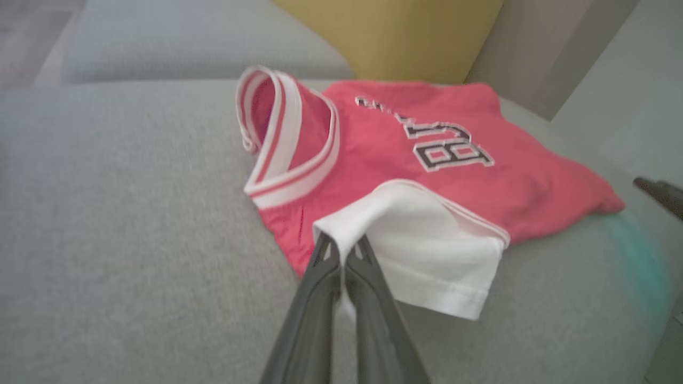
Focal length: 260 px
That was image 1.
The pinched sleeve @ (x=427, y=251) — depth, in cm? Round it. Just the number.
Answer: 13
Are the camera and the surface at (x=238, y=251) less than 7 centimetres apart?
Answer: nope
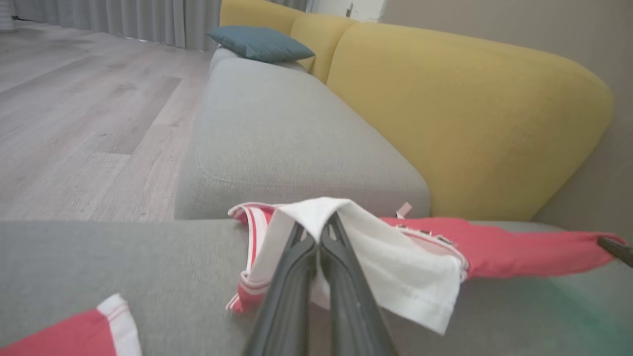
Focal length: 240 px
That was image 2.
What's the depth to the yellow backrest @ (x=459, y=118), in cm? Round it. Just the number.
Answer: 58
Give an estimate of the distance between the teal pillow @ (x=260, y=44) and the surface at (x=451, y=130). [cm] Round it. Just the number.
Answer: 114
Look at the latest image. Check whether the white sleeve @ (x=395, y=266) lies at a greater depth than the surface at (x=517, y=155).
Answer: nope
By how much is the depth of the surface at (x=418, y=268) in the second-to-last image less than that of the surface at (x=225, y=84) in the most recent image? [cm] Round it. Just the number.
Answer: 67
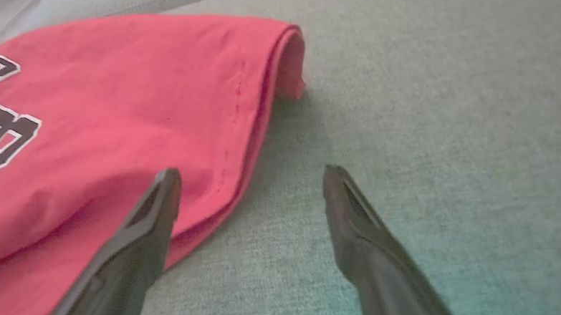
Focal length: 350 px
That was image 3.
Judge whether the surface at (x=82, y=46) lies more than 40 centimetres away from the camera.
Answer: nope
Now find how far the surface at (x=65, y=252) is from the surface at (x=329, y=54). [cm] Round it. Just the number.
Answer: 17
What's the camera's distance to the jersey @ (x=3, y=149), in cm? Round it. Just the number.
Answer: 18
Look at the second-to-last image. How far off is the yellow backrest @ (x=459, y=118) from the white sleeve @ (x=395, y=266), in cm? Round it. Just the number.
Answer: 59
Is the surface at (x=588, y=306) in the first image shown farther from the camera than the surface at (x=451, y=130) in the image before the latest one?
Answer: nope
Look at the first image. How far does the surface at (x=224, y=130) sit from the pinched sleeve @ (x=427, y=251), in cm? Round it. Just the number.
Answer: 20
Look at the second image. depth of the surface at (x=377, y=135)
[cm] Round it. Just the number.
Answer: 76
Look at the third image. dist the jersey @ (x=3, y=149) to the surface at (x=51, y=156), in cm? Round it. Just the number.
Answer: 4
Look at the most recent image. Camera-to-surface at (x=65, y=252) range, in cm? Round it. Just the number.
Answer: 14
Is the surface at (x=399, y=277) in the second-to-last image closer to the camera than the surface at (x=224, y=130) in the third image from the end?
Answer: yep
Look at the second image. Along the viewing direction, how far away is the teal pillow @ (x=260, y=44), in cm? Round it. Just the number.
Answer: 129
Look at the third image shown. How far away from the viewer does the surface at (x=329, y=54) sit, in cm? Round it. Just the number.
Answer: 21
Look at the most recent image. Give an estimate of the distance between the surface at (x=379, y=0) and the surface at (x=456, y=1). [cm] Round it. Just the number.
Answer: 5
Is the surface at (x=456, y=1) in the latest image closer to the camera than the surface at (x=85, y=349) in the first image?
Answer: nope
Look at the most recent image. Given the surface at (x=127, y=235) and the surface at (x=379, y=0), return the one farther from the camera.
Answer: surface at (x=379, y=0)
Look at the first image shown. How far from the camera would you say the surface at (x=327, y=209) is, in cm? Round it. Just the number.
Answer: 18
